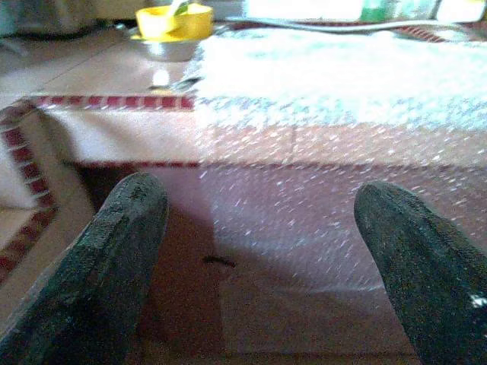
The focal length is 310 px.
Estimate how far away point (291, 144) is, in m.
0.321
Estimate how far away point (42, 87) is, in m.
0.354
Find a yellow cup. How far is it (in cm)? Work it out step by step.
Pixel: (192, 26)
Edge pixels: (138, 25), (211, 20)
Size in pixels = √((211 - 138)² + (25 - 20)²) = 73 px
Physical size ≈ 10.6 cm
Distance = focal length × physical size / size in pixels = 310 × 10.6 / 73 = 45.0 cm
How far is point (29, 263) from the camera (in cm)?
31.5
